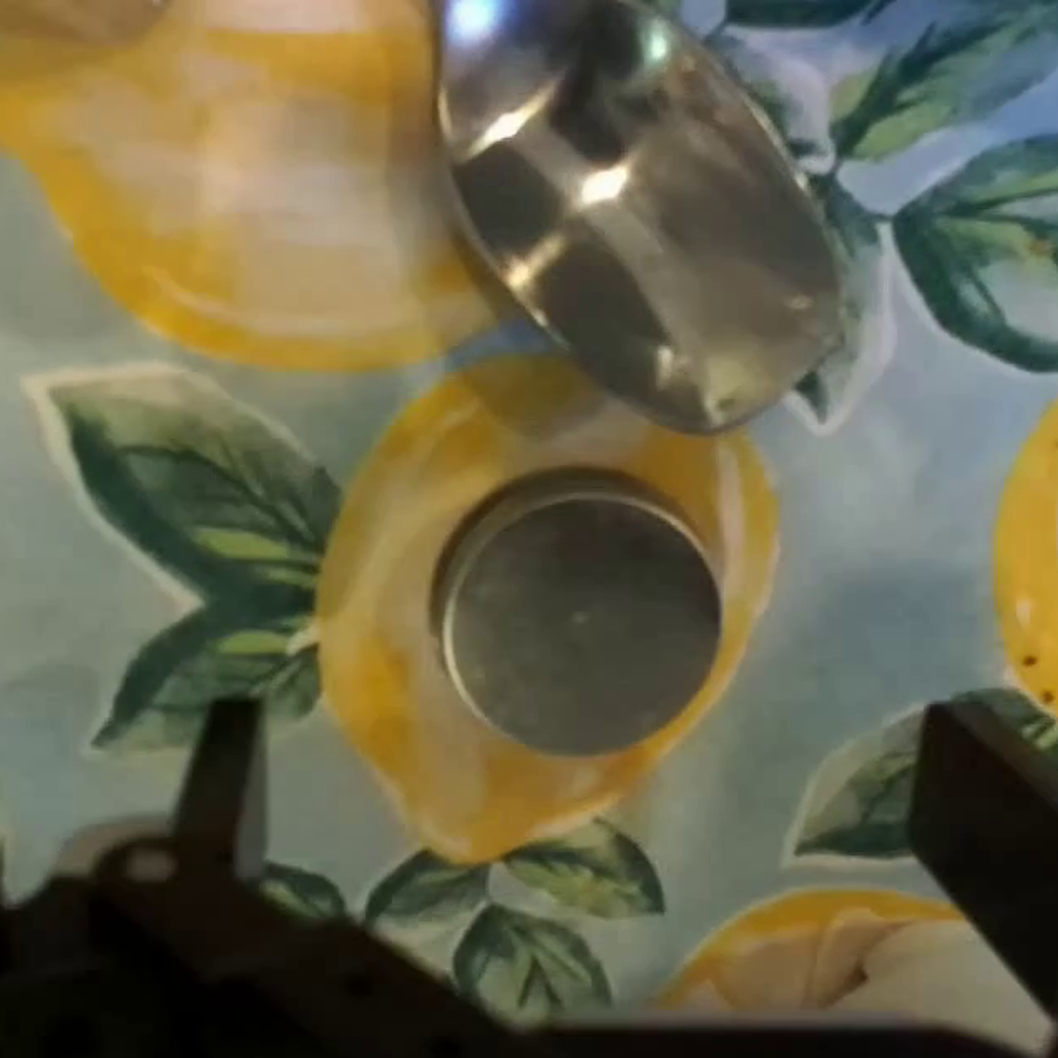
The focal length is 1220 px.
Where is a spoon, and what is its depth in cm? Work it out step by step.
Pixel: (641, 218)
Edges: (505, 285), (744, 92)
Span in pixels = sqrt((744 - 505)^2 + (285 - 92)^2) = 307 px
Actual span: about 3.6 cm
Distance = focal length * actual span / span in pixels = 1220 * 3.6 / 307 = 14.3 cm
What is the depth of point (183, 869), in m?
0.11
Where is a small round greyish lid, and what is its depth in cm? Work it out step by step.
Pixel: (575, 587)
Edges: (481, 503), (669, 720)
Span in pixels = sqrt((669 - 481)^2 + (720 - 503)^2) = 287 px
Actual span: about 4.3 cm
Distance = focal length * actual span / span in pixels = 1220 * 4.3 / 287 = 18.3 cm
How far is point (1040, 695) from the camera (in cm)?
19.5
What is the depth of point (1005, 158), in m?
0.17
